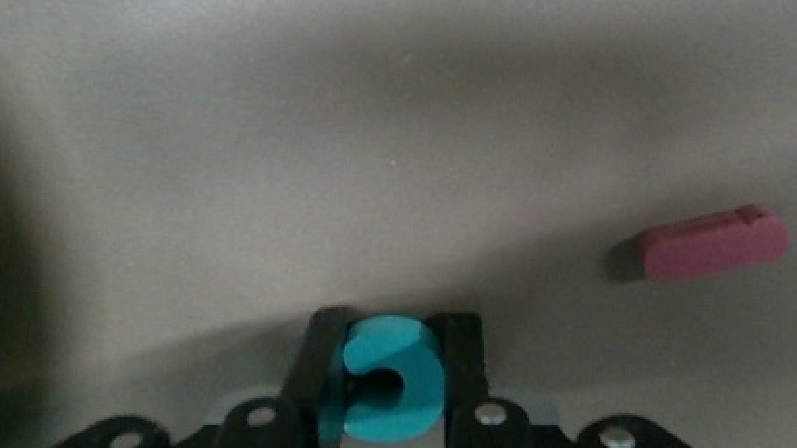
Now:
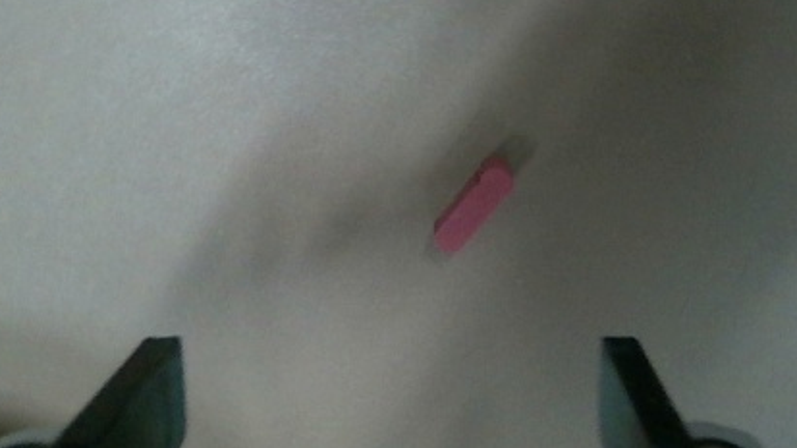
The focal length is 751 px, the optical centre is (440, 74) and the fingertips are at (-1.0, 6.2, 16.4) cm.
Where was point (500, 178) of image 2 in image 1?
[779, 234]
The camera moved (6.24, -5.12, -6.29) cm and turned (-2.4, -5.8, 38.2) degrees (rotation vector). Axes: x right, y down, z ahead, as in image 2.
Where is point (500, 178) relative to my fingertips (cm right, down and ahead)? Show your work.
In image 1: (779, 234)
Lens distortion: small
Corrected for the turn = (779, 234) rotated by (2.4, 5.8, -38.2) degrees = (888, -70)
Parallax in x = 888 − 500 = 388 px
Pixels from centre = 888 − 440 = 448 px
Depth = (focal length × move right − pixels from centre × move ahead) / parallax = (751 × 6.24 − 448 × (-6.29)) / 388 = (4686.24 − (-2817.92)) / 388 = 7504.16 / 388 = 19.3 cm
Right of the camera = (x − centre x) × depth / focal length = (500 − 440) × 19.3 / 751 = 1.5 cm
Down from the camera = (y − centre y) × depth / focal length = (178 − 74) × 19.3 / 751 = 2.7 cm
Offset = (right, down, depth) − fingertips = (1.5, 2.7, 19.3) − (-1.0, 6.2, 16.4) = (2.5, -3.5, 2.9) cm
Between the fingers? no
